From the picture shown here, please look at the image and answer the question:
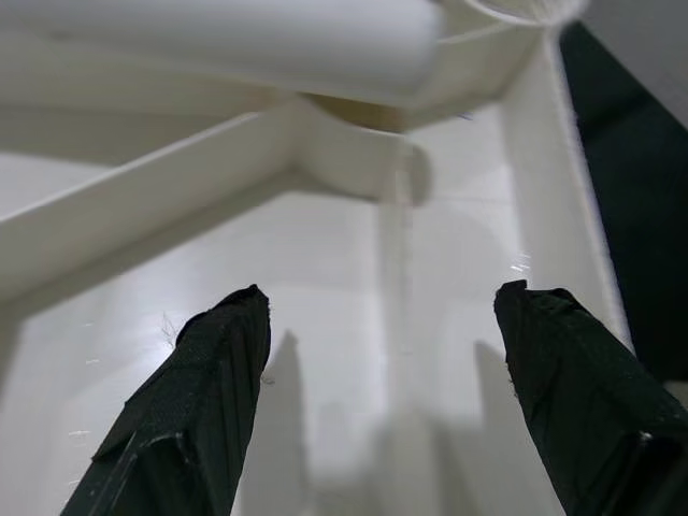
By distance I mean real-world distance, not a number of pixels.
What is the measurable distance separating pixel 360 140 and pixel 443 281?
0.058 m

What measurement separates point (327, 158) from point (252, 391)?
94 millimetres

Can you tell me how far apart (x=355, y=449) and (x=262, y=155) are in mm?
101

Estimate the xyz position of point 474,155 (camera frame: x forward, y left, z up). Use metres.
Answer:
(0.181, -0.055, 0.042)

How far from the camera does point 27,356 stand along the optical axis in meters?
0.130

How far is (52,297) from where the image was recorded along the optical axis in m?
0.138

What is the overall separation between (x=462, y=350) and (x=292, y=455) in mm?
63

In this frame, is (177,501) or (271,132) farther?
(271,132)

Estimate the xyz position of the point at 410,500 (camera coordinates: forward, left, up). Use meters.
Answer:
(0.126, -0.019, -0.071)

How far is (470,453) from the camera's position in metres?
0.131

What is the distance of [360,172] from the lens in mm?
161

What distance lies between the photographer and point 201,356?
73 mm

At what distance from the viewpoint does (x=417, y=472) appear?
12.8 centimetres

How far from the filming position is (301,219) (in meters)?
0.159

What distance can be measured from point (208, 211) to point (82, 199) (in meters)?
0.043

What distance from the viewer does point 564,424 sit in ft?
0.247

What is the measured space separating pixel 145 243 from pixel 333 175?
7.1 centimetres

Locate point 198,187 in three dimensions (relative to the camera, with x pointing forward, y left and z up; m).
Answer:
(0.146, 0.049, 0.023)

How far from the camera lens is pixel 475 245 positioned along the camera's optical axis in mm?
163

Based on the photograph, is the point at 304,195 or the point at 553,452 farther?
the point at 304,195

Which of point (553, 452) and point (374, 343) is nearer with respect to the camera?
point (553, 452)
